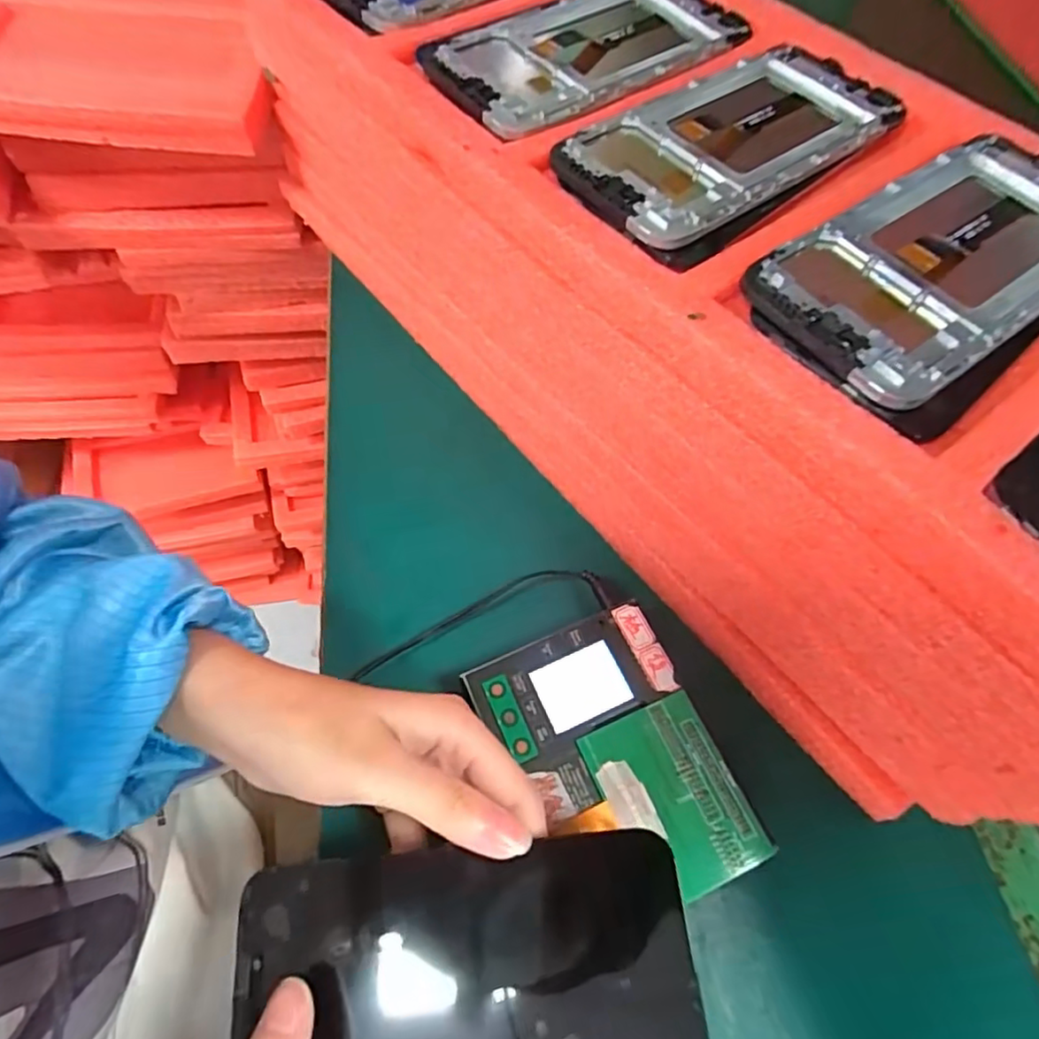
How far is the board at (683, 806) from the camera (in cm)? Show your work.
Edges: (628, 714), (725, 883)
Physical size ≈ 8.6 cm
Size in the image = √((725 - 628)² + (883 - 714)²) = 195 px
Focal length ≈ 600 px
Depth = focal length · physical size / size in the image = 600 · 8.6 / 195 = 26.5 cm
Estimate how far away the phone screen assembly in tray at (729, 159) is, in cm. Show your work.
Edges: (599, 217), (868, 83)
Physical size ≈ 13.0 cm
Size in the image = √((868 - 599)² + (217 - 83)²) = 301 px
Depth = focal length · physical size / size in the image = 600 · 13.0 / 301 = 25.9 cm
